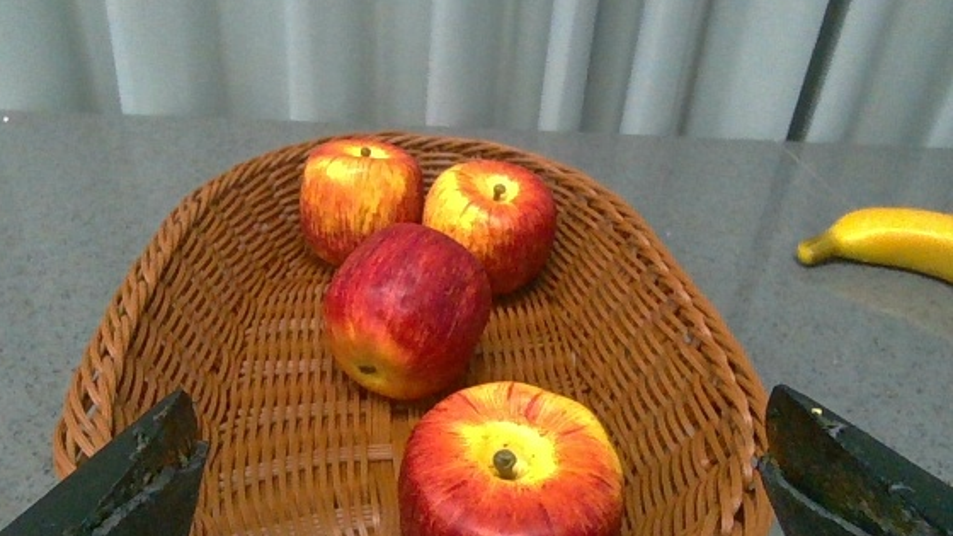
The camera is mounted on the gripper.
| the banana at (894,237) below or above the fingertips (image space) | above |
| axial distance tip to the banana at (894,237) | 300 mm |
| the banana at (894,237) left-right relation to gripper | right |
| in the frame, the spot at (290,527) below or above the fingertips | below |
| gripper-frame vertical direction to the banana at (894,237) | down |
